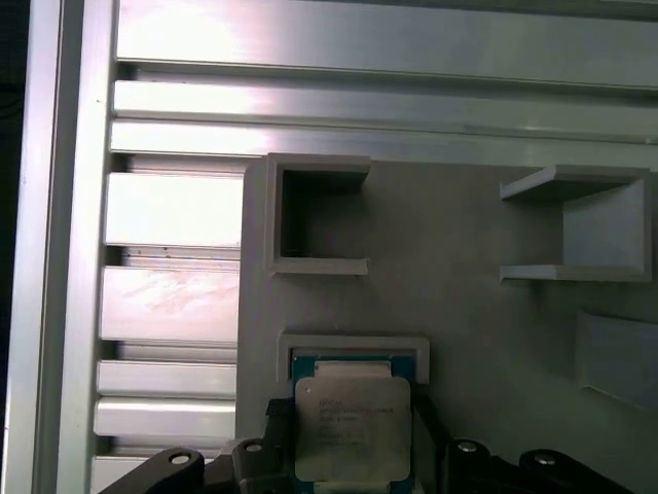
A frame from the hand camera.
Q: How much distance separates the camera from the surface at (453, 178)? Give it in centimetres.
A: 17.1cm
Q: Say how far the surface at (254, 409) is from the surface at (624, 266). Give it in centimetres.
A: 14.1cm
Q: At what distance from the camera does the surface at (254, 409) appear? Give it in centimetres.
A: 15.5cm
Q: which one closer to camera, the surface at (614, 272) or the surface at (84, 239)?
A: The surface at (614, 272)
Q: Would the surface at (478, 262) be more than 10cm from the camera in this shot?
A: Yep
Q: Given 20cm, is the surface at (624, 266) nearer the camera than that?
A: Yep
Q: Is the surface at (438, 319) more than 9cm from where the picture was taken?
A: Yep
